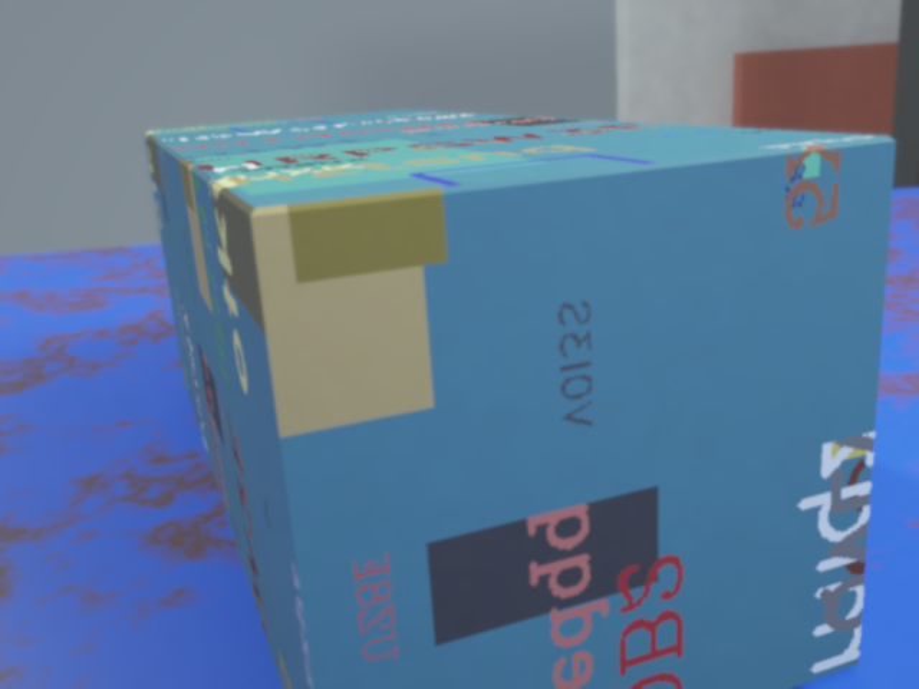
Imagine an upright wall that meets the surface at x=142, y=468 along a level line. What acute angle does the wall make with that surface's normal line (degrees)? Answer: 0°
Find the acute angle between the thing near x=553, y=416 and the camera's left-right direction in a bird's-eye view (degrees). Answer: 69°
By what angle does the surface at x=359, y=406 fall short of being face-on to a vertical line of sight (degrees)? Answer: 90°
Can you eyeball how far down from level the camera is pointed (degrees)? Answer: 17°
